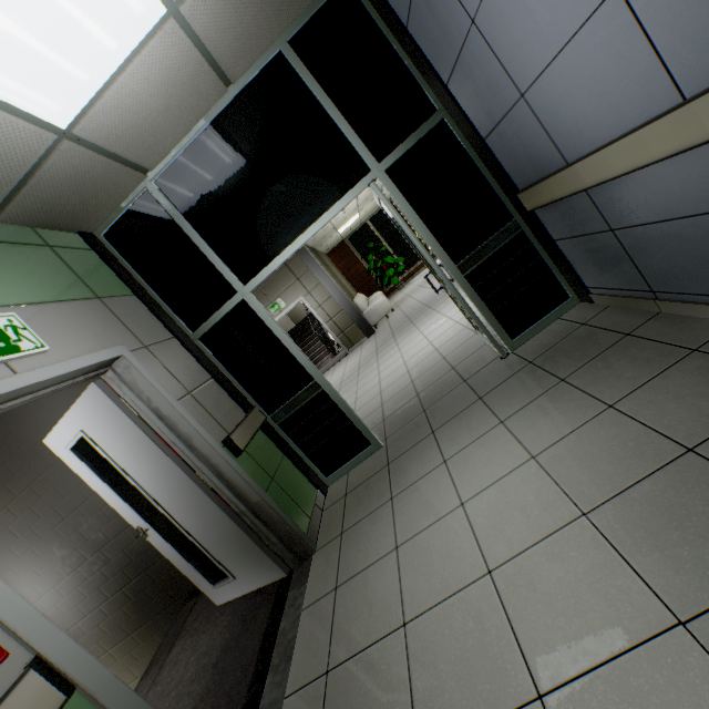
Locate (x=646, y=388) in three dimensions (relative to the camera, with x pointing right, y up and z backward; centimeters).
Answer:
(156, -18, -189)

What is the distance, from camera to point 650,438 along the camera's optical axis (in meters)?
1.64

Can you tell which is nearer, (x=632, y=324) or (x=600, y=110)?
(x=600, y=110)

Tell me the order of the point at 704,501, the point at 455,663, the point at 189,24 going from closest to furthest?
1. the point at 704,501
2. the point at 455,663
3. the point at 189,24

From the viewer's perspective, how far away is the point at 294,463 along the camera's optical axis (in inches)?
137

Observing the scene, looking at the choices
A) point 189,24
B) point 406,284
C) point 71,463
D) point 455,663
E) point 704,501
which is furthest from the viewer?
point 406,284

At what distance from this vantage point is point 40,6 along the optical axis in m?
1.62

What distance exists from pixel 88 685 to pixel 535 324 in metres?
3.60

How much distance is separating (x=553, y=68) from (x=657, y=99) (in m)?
0.56

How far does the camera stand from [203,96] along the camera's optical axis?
2787mm

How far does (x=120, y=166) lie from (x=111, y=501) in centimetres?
274

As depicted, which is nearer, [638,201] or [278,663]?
[638,201]

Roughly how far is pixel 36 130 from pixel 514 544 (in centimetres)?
346

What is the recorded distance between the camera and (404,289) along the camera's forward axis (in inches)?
564

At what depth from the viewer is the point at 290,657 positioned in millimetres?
2082

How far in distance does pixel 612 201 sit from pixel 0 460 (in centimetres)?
577

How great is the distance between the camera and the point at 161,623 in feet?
13.4

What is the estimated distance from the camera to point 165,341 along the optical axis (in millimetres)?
3094

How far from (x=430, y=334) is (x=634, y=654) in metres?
4.99

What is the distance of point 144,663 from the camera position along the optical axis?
4227mm

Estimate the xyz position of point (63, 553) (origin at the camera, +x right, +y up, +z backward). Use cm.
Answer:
(-322, -220, -392)

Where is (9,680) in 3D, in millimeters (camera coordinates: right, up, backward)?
(-1131, -1070, -1162)

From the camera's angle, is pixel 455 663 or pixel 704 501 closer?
pixel 704 501
